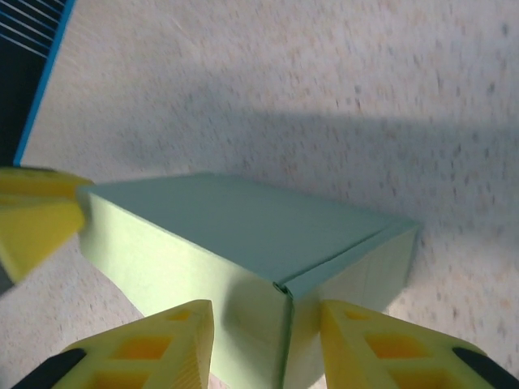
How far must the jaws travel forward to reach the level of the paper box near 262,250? 1.9 centimetres
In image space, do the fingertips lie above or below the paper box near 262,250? below
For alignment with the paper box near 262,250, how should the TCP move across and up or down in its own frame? 0.1 centimetres to the left, 0.9 centimetres up
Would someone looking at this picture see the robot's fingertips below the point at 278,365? no
